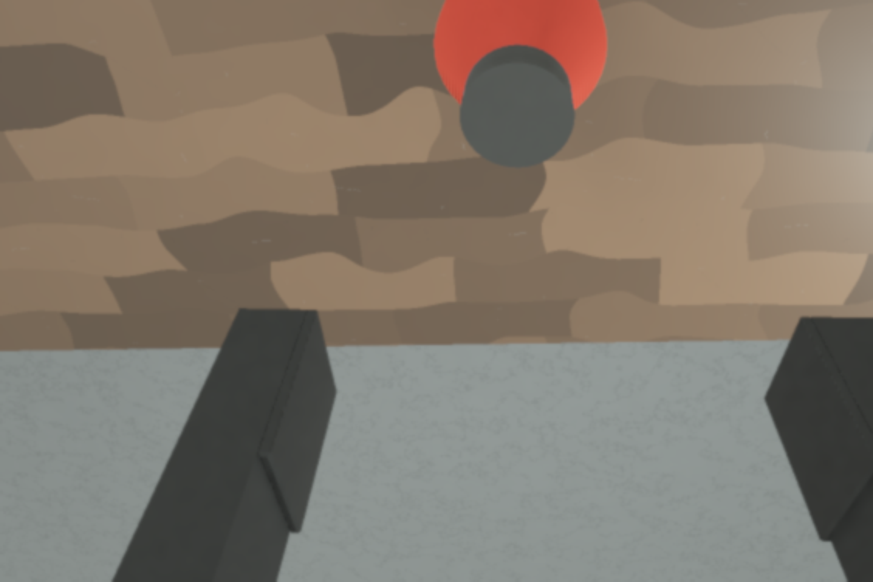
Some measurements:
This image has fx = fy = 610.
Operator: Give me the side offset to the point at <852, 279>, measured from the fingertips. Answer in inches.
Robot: Right 8.4 in
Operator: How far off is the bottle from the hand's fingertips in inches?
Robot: About 4.0 in
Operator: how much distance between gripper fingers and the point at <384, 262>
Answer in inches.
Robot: About 12.1 in
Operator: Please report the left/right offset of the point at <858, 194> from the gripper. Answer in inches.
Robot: Right 7.7 in
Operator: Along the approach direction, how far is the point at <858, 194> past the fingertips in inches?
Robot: About 8.7 in
